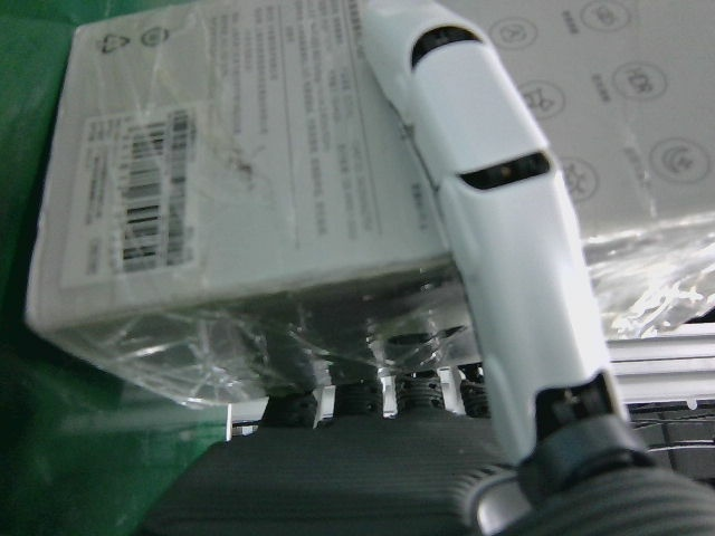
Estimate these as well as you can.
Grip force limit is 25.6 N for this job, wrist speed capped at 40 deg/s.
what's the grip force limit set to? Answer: The grip force limit is 25.6 N.
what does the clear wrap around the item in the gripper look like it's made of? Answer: thin clear plastic film
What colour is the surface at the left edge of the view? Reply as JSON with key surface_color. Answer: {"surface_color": "green"}
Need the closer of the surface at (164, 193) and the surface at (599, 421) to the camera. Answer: The surface at (599, 421)
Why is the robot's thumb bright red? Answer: The thumb isn't red, it's white with black joints.
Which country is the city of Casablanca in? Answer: Casablanca is in Morocco.
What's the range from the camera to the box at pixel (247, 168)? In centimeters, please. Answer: Approx. 9.5 centimetres
